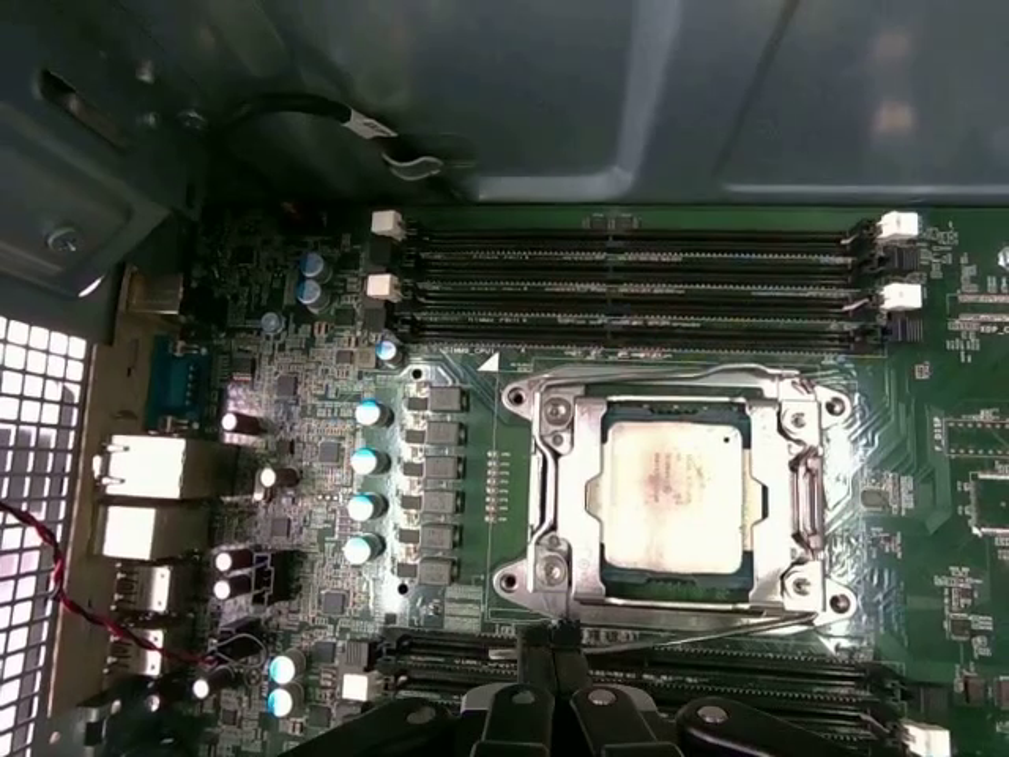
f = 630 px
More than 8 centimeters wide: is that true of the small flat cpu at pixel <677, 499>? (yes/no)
no
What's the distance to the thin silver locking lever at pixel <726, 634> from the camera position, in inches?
6.9 inches
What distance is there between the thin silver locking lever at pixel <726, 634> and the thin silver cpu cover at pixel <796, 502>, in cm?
4.3 centimeters
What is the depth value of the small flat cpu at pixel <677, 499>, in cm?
17.7 centimeters
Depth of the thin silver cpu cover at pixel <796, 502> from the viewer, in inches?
6.9 inches
